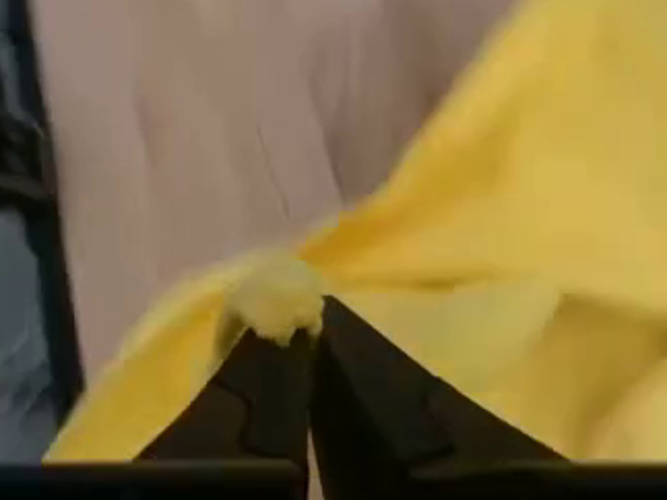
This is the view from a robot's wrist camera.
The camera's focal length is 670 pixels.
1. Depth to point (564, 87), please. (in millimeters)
Its depth is about 274 mm.
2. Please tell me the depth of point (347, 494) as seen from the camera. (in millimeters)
82 mm.
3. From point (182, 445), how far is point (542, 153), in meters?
It's about 0.238 m.
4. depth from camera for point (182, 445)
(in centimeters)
The depth is 6.1 cm.
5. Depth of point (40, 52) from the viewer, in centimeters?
That's 37.2 cm.
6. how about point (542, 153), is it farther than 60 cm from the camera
no
